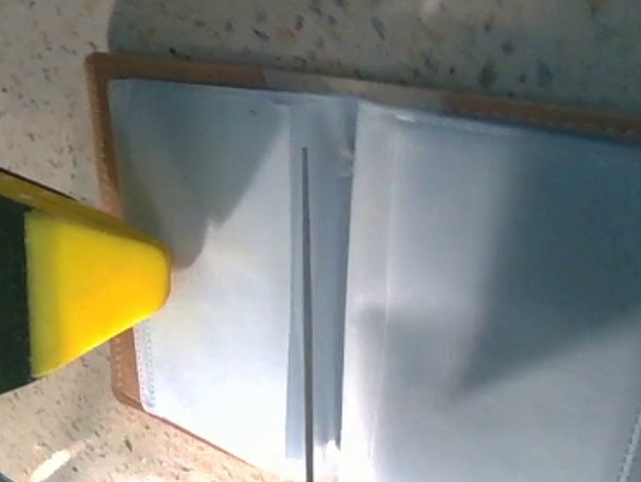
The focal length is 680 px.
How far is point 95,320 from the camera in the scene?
0.483ft

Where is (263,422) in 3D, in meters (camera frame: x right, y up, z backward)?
(-0.014, -0.046, -0.166)

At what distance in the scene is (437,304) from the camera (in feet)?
0.423

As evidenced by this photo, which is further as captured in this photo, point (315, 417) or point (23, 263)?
point (315, 417)

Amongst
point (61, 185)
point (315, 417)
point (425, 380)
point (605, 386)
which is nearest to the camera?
point (605, 386)

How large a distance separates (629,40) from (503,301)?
46 mm

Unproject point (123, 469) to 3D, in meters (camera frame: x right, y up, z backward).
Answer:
(-0.073, -0.084, -0.239)

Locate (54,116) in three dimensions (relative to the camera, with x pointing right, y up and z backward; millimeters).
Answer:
(-78, 36, -199)

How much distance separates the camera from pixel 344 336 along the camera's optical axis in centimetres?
14.4

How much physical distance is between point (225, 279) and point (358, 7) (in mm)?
66

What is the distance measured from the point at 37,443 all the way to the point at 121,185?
159 millimetres

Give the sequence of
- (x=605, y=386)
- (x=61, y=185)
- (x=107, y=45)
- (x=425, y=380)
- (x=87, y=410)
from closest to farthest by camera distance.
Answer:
(x=605, y=386) → (x=425, y=380) → (x=107, y=45) → (x=61, y=185) → (x=87, y=410)

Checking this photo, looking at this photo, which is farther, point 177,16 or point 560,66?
point 177,16

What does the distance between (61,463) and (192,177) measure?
174 millimetres

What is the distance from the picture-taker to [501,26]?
118 millimetres

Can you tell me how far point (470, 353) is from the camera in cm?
12.8

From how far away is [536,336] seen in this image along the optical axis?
119 millimetres

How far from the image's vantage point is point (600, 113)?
0.112m

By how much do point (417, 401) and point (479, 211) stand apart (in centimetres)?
4.3

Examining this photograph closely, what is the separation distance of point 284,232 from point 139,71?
0.057 meters

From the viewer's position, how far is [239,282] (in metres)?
0.157

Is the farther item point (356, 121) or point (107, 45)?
point (107, 45)

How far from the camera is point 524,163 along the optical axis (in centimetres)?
11.2
